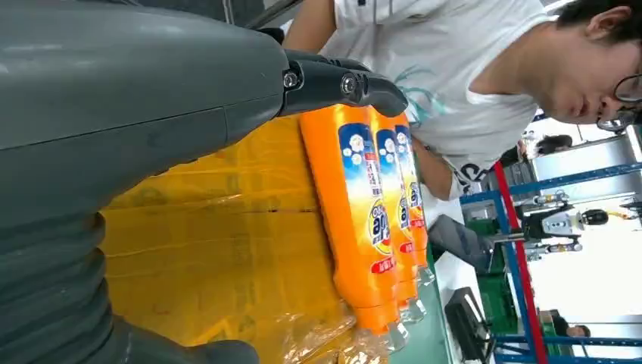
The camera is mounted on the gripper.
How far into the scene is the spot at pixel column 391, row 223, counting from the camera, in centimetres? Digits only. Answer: 39.6
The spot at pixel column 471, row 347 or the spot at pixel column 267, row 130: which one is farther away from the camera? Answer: spot at pixel column 471, row 347
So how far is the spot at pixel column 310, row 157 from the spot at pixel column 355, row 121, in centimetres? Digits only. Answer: 6.3
